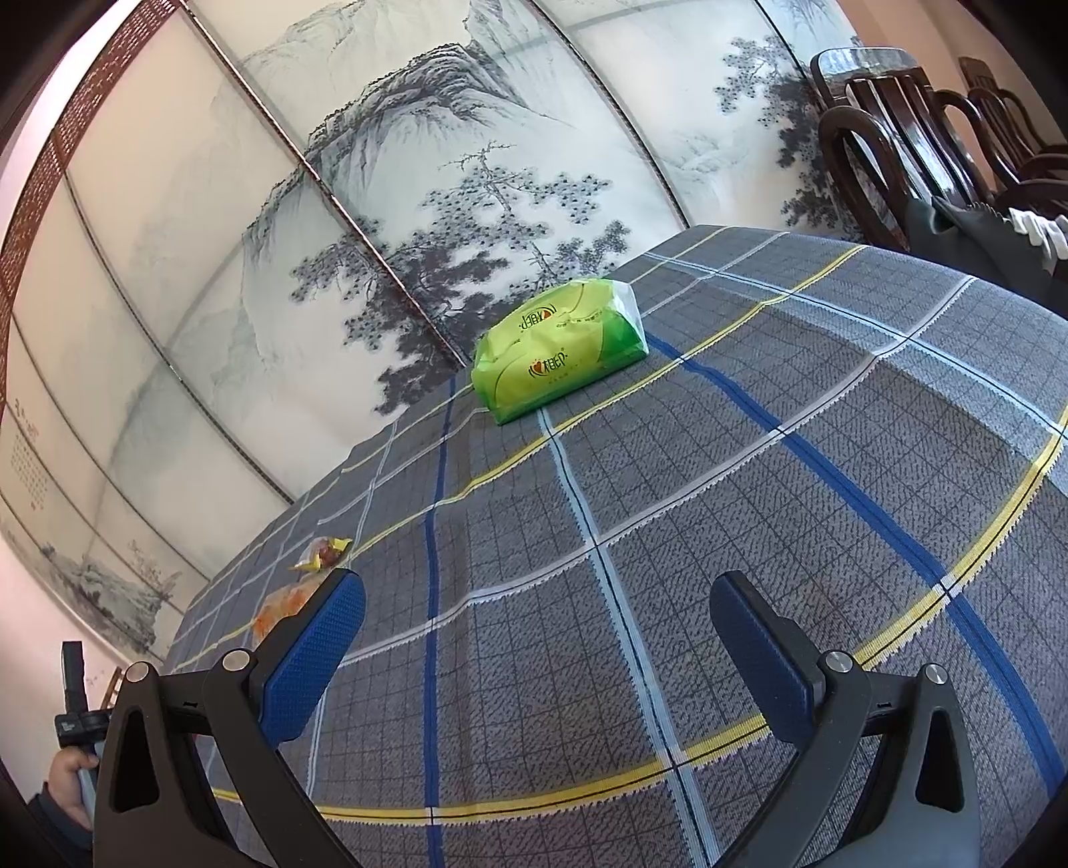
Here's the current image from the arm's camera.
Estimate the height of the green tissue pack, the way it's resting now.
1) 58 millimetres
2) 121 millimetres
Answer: 1
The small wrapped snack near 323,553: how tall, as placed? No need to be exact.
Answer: 24 millimetres
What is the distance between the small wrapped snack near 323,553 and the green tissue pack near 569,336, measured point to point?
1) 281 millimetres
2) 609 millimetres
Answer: 1
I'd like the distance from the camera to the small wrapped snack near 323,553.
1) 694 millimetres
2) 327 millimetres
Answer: 2
